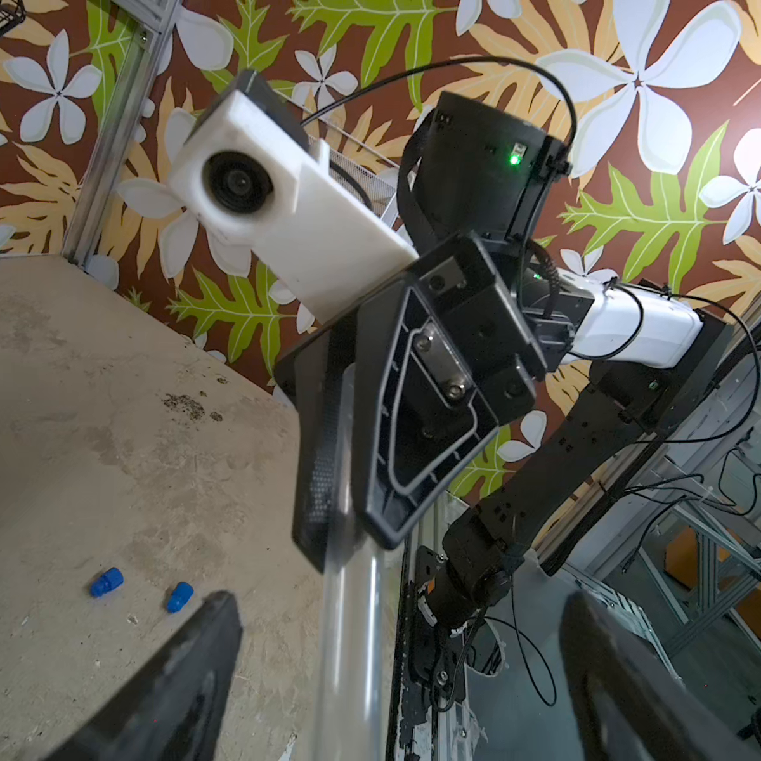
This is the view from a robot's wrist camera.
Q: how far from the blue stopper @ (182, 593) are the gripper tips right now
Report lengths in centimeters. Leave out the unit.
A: 37
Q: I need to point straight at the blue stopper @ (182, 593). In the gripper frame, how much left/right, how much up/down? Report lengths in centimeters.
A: left 20 / down 25
